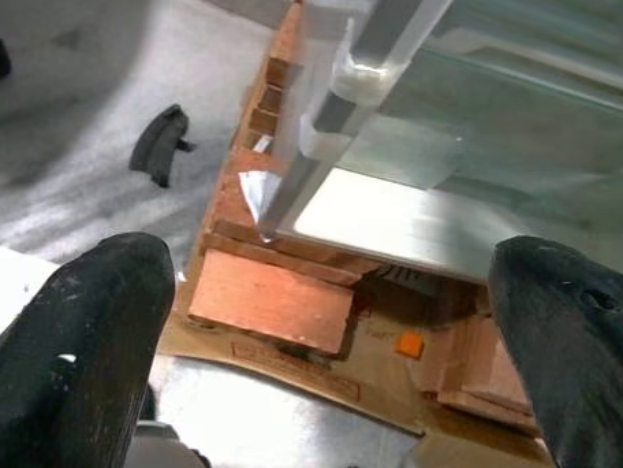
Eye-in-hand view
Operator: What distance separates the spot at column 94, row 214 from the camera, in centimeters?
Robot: 75.8cm
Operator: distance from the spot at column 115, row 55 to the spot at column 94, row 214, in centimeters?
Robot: 25.9cm
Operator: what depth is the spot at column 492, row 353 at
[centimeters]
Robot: 65.1cm
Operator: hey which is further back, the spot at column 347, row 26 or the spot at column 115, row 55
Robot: the spot at column 115, row 55
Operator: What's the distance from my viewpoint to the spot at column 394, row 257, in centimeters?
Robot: 58.9cm
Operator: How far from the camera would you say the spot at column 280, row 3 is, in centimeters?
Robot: 84.3cm
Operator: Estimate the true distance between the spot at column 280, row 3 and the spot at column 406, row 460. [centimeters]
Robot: 69.9cm
